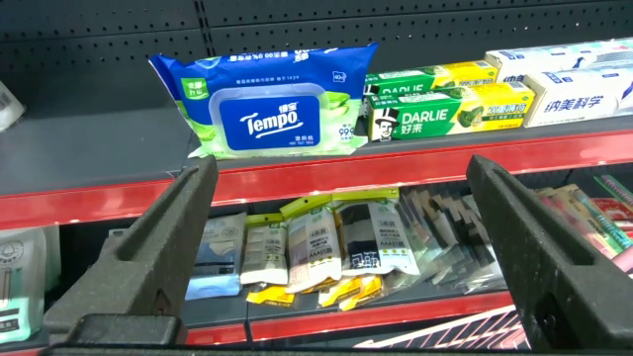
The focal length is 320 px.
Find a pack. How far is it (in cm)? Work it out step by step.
Pixel: (269, 103)
Opposite edges: (179, 108), (361, 98)
Size in pixels = √((361 − 179)² + (108 − 98)²) = 182 px
Actual size ≈ 18.9 cm
Depth = focal length × actual size / size in pixels = 320 × 18.9 / 182 = 33.2 cm
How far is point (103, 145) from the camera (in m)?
0.406
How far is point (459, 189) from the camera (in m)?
0.858
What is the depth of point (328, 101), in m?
0.340
